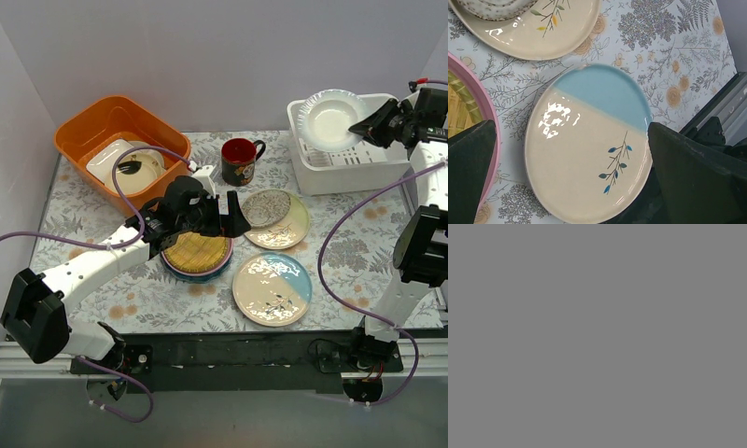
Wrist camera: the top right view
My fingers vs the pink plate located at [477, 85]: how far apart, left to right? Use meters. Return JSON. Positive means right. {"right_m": -0.087}
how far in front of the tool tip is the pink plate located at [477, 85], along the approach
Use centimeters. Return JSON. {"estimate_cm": 7.9}
